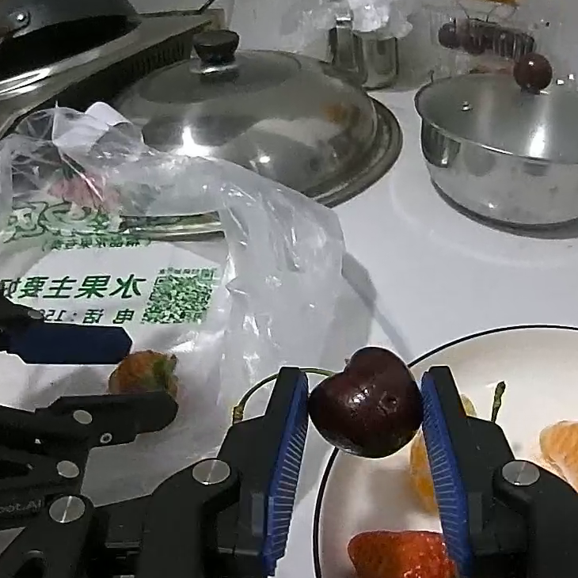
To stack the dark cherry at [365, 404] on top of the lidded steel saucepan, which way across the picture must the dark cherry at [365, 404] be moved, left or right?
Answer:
Right.
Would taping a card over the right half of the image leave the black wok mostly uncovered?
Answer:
Yes.
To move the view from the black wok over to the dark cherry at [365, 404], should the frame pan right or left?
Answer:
Right.
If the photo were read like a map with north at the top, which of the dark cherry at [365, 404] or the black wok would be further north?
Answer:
The black wok.
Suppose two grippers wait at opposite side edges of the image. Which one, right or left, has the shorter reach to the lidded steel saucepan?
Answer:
Right.
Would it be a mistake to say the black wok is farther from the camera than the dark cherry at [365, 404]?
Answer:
No.
